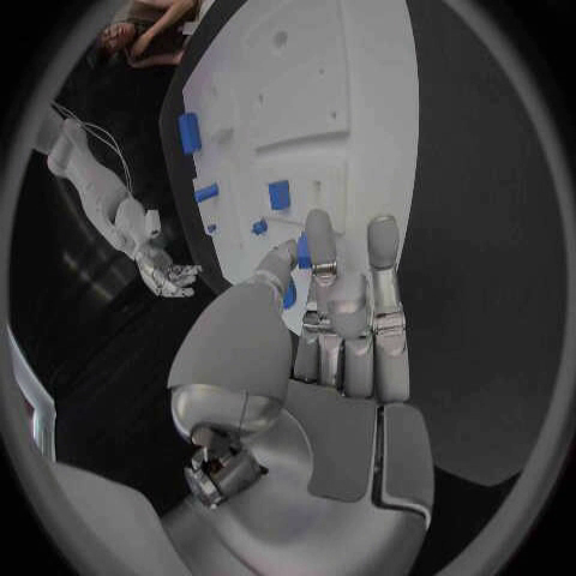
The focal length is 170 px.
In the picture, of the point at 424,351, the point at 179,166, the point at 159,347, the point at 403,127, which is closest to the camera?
the point at 403,127

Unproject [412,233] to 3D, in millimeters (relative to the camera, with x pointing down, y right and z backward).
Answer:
(-37, 102, -111)

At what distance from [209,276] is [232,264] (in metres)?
0.248

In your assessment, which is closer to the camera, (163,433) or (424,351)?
(424,351)

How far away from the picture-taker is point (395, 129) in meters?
0.079

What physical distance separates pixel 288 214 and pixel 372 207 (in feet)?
0.284

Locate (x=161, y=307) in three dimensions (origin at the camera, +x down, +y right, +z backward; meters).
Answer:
(0.123, -1.010, -1.038)

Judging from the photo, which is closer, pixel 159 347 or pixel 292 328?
pixel 292 328

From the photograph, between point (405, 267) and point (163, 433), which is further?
point (163, 433)

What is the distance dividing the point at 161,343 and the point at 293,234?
41.35 inches

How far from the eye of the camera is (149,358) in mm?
719

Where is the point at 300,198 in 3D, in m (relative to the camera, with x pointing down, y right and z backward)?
(-0.071, 0.010, -0.152)

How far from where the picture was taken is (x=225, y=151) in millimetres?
199

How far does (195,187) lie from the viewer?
293 mm

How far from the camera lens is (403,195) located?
0.326 ft

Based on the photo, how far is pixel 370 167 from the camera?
0.106 m

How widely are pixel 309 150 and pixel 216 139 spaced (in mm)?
170

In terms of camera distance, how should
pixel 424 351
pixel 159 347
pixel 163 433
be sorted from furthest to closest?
pixel 159 347 > pixel 163 433 > pixel 424 351

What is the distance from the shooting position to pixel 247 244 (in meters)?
0.267

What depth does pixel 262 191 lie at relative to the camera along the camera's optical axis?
0.183 m

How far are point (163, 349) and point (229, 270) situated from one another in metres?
0.794

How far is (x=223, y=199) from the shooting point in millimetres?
236

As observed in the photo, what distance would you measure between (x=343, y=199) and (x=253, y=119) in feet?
0.405
